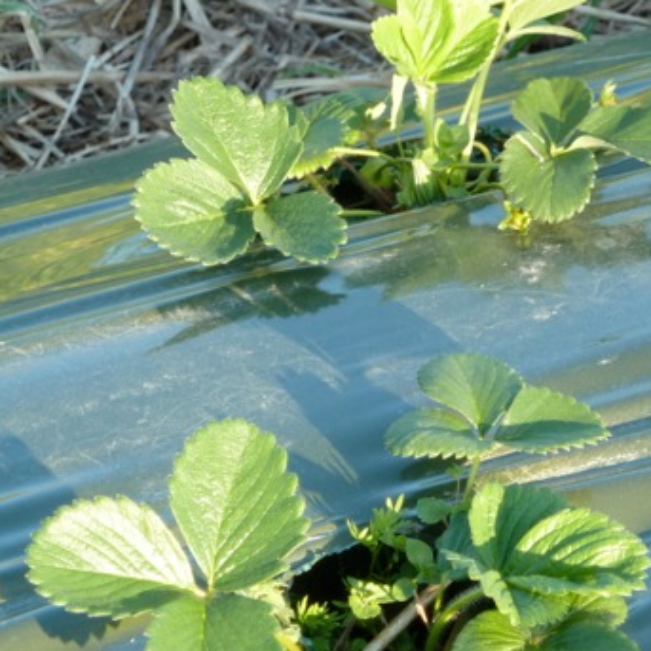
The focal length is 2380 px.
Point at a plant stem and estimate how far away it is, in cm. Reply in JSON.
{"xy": [481, 86], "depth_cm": 107.4}
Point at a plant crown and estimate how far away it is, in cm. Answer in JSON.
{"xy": [403, 576], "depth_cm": 88.6}
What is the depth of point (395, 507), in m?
0.900
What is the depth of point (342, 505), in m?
0.904
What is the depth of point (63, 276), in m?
1.075
